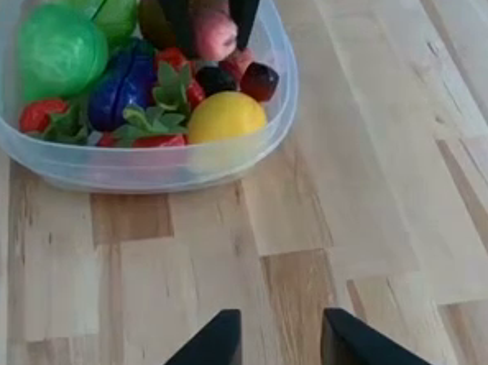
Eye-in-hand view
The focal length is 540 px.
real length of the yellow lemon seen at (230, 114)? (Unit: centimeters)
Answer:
4.0cm.
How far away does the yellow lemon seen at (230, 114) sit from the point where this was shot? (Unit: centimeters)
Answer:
28.2cm.
